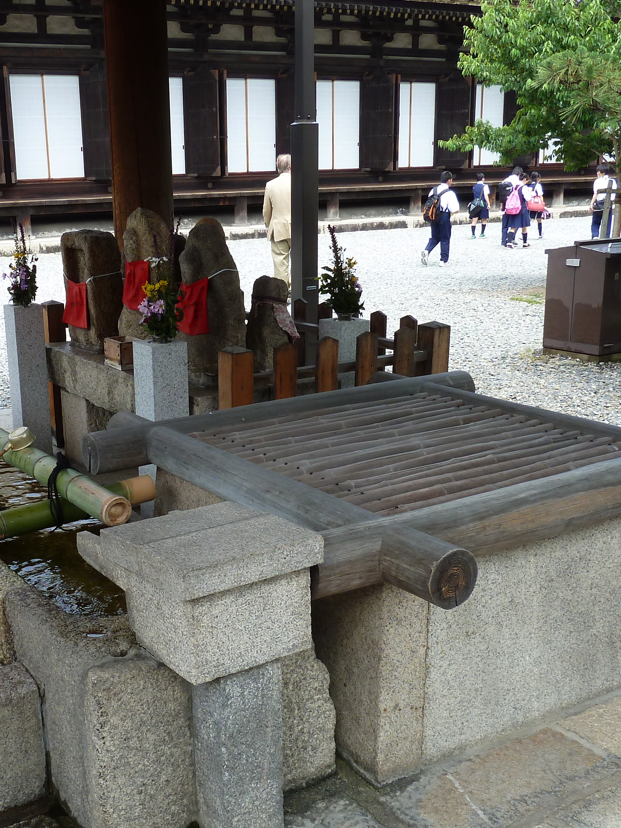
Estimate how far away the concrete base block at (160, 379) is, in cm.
418.0
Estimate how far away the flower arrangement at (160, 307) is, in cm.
413.3
